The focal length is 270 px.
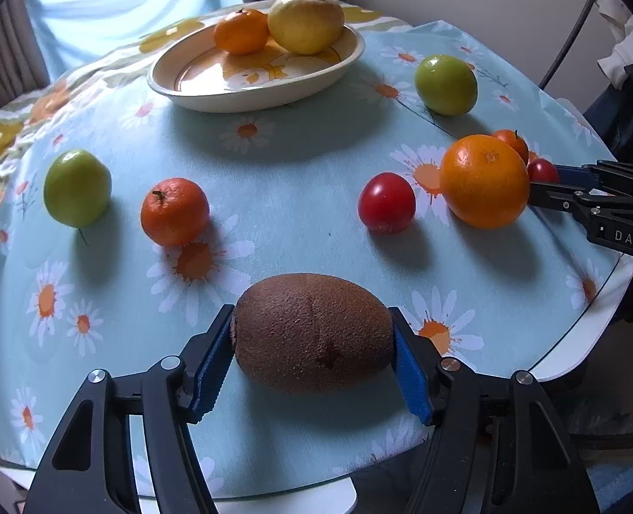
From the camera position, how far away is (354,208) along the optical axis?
0.149 metres

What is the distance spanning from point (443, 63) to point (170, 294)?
24.2 centimetres

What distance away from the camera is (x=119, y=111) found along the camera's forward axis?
19.4cm

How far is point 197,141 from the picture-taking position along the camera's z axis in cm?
17.0

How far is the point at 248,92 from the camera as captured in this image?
0.468 feet

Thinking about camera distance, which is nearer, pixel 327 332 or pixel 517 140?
pixel 327 332

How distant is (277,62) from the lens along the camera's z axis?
0.205 metres

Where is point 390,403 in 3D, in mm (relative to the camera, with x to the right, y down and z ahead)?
(34, 67, 107)

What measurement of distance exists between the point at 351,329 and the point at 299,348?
0.060 feet

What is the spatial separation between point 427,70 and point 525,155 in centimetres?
9.8

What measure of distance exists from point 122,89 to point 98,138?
0.097 meters

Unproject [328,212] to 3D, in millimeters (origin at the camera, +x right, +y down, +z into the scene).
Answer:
(7, -24, 148)

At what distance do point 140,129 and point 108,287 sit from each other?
142 mm

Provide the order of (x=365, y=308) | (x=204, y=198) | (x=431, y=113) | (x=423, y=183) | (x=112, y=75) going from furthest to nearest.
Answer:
1. (x=112, y=75)
2. (x=431, y=113)
3. (x=423, y=183)
4. (x=204, y=198)
5. (x=365, y=308)

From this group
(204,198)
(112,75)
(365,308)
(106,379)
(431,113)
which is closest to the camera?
(106,379)

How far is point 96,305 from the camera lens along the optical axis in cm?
12.1

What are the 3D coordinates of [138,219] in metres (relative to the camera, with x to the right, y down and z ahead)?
(-0.113, -0.022, 0.144)

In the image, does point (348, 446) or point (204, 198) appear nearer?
point (348, 446)

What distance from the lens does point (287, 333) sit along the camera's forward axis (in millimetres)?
86

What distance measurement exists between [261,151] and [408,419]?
175mm

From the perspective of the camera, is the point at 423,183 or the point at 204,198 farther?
the point at 423,183

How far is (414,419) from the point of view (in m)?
0.103

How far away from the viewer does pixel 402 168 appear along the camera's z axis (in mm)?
162
